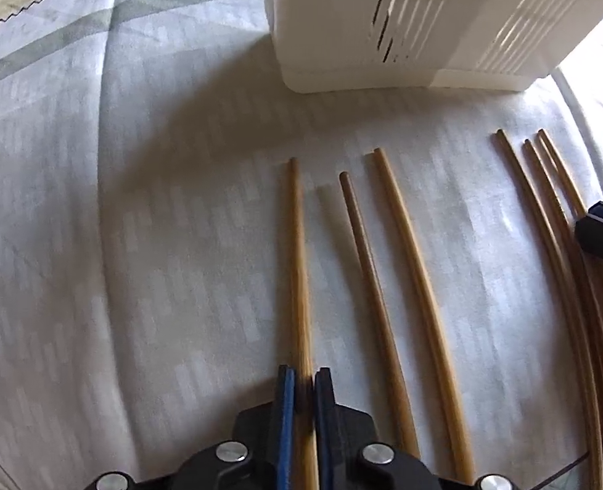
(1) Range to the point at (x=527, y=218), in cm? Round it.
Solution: The point at (x=527, y=218) sits about 15 cm away.
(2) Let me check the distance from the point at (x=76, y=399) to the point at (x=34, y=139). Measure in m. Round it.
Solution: 0.12 m or so.
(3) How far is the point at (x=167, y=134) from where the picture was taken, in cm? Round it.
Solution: 15 cm, roughly.
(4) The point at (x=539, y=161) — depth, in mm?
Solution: Estimated at 155 mm.
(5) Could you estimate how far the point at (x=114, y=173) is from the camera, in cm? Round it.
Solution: Depth: 14 cm.
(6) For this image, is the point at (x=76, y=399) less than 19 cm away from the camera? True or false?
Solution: True
